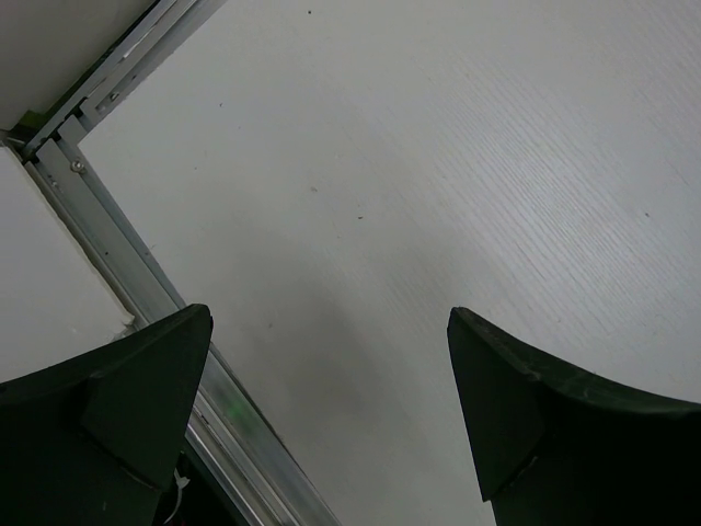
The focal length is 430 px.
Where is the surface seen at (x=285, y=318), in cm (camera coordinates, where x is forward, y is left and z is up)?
(31.6, 4.2, -3.7)

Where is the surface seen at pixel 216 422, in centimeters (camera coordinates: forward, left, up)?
(33.6, 9.9, -12.2)

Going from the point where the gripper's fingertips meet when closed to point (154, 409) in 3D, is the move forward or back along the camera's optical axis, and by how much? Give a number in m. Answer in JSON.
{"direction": "back", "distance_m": 0.040}

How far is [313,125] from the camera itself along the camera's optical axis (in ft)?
1.002

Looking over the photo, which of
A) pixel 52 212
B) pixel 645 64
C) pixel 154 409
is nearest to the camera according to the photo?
pixel 154 409

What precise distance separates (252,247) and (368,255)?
0.285 ft

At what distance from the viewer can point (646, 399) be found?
0.071 meters

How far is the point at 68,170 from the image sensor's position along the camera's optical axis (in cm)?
36.0

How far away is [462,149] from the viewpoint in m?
0.286

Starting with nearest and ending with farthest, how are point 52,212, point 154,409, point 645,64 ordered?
1. point 154,409
2. point 645,64
3. point 52,212

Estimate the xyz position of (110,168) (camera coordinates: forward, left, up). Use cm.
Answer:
(33.9, 18.4, 7.8)

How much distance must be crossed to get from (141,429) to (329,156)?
0.777 feet

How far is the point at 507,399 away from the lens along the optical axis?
0.311 feet

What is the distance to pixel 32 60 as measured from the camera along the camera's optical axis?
345 millimetres

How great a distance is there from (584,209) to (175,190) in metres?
0.289

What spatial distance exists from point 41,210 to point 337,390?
0.278m

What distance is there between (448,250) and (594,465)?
23.5cm

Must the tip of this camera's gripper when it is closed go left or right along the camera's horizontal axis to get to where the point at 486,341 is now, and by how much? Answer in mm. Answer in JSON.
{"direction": "right", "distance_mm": 42}

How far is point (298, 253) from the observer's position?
1.023ft

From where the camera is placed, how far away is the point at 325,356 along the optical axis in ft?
1.021

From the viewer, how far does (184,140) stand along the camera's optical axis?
0.326 metres

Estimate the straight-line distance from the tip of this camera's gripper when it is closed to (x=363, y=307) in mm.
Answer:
156

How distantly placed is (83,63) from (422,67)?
0.284 metres

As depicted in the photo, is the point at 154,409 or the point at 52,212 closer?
the point at 154,409

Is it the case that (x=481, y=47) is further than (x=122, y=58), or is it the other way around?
(x=122, y=58)

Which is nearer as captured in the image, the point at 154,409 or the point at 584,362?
the point at 154,409

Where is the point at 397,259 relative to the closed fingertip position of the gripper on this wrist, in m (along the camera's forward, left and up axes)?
(0.148, -0.043, 0.022)
